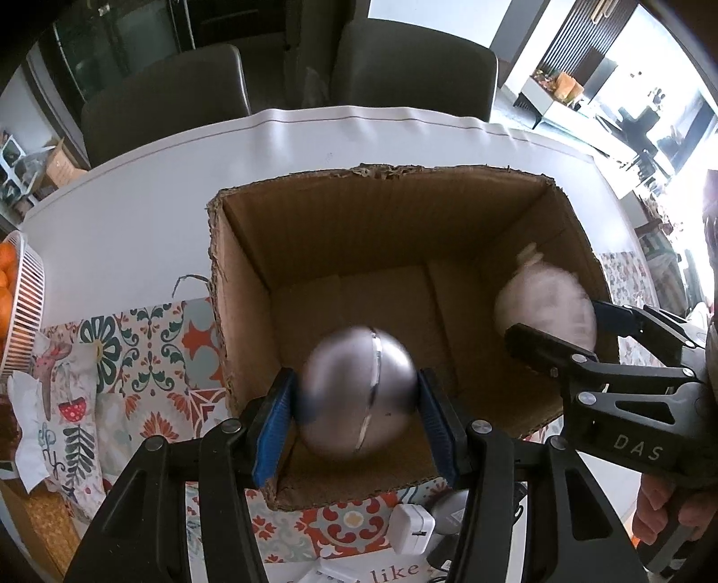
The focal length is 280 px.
1. The spot at <361, 513> — depth?
I'd estimate 21.5 cm.
2. between the spot at <187, 328> and the spot at <310, 119> which is further from camera
The spot at <310, 119> sits farther back.
3. What's the distance from my viewpoint to the spot at <286, 272>?
Maybe 22.5 cm.
4. What depth does the camera see the spot at <243, 132> at?
Roughly 32.8 cm from the viewpoint.
5. how far between the spot at <202, 124> and the spot at <310, 119>
approx 20.0 cm
6. How far does the camera sit from the spot at <202, 124>?
34.6 cm or so.
7. The spot at <322, 258>: less than 37 cm from camera? Yes or no?
Yes
8. If you stretched a string from the spot at <361, 513> straight to the spot at <286, 272>, how long would it be?
Close to 24.1 cm.
